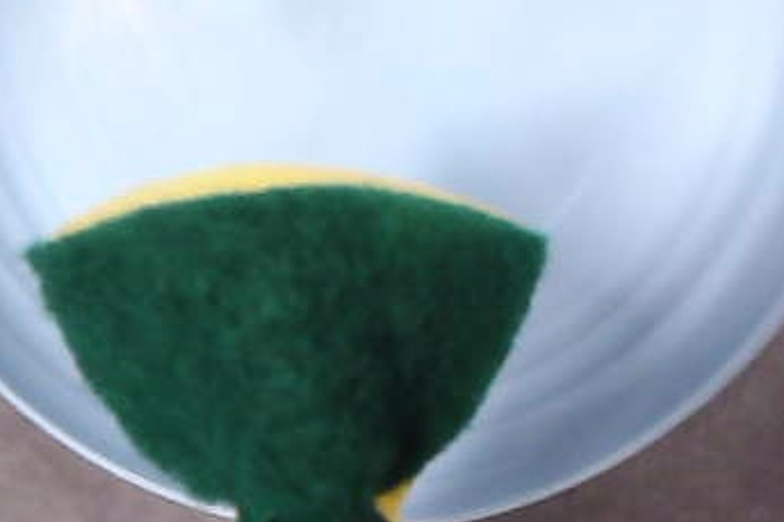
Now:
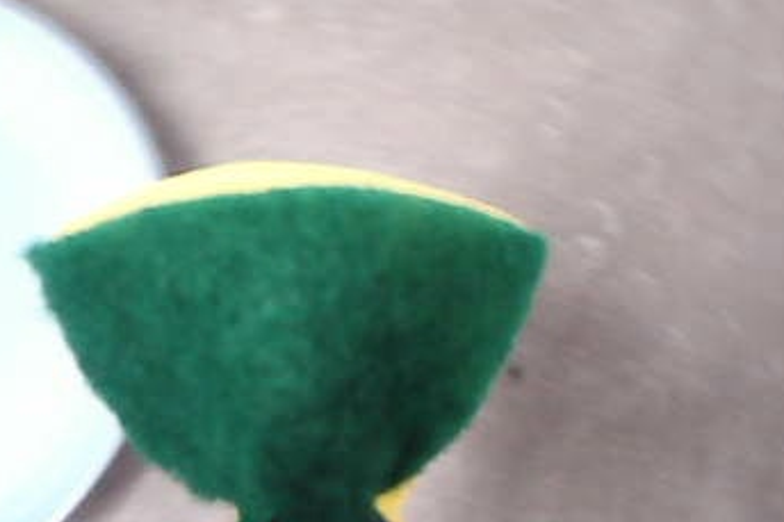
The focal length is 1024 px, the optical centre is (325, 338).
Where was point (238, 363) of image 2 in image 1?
moved
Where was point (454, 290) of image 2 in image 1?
moved
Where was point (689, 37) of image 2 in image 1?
out of view
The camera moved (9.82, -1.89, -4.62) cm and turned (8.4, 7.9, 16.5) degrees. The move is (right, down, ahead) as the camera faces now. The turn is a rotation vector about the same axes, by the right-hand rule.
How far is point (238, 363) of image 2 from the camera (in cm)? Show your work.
Same point in image 1: it moved, so can't triangulate
Depth by eye ≈ 12.5 cm
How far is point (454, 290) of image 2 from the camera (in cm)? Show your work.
Same point in image 1: it moved, so can't triangulate
Depth by eye ≈ 13.2 cm
